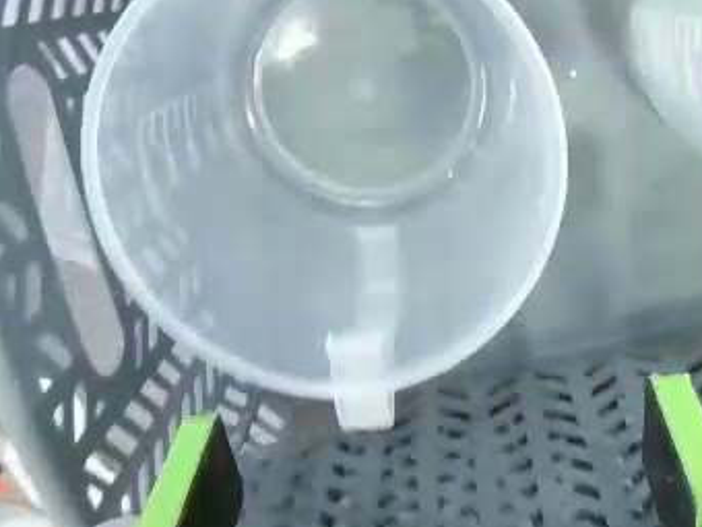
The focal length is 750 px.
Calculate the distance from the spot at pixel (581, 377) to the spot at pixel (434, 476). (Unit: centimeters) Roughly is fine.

approximately 7 centimeters

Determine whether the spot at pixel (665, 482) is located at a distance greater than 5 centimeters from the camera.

yes

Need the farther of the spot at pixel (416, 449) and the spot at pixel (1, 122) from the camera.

the spot at pixel (416, 449)

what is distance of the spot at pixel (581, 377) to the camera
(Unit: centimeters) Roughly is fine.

approximately 25 centimeters

